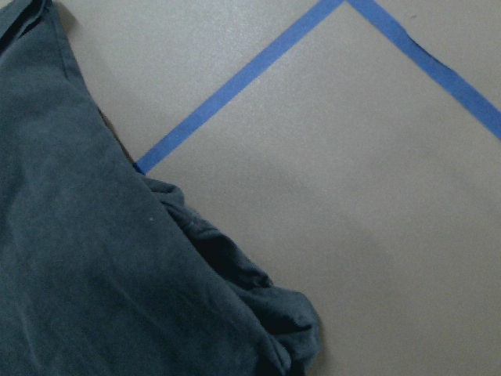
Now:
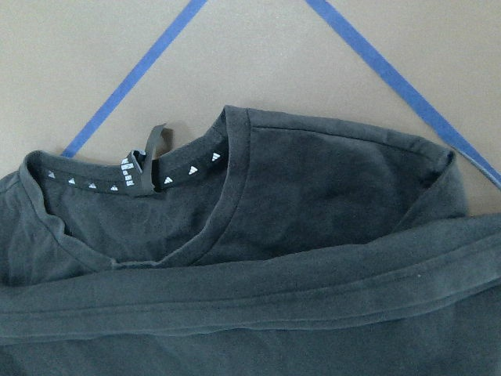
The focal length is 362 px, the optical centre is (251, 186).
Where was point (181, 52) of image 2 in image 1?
[235, 120]
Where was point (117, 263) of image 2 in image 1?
out of view
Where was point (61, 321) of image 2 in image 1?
out of view
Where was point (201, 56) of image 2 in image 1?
[264, 126]
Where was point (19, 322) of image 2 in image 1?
out of view
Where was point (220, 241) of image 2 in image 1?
out of view
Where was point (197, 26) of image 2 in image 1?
[261, 88]
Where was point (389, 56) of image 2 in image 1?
out of view
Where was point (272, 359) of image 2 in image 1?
out of view
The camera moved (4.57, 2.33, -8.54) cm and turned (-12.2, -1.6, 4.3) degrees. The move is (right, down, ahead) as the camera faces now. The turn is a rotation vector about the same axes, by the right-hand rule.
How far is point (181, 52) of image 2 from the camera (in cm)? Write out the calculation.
In image 1: (235, 120)
Lens distortion: small
Without the rotation = (235, 120) rotated by (12.2, 1.6, -4.3) degrees = (236, 37)
Shift in x = 236 - 181 = 55 px
Pixels from centre = 236 - 251 = -15 px
Depth = (focal length * move right - pixels from centre * move ahead) / shift = (362 * 4.57 - (-15) * (-8.54)) / 55 = (1654.34 - 128.1) / 55 = 1526.24 / 55 = 27.7 cm
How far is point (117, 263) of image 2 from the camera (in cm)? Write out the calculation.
In image 1: out of view, so can't triangulate
Depth by eye: about 28.9 cm
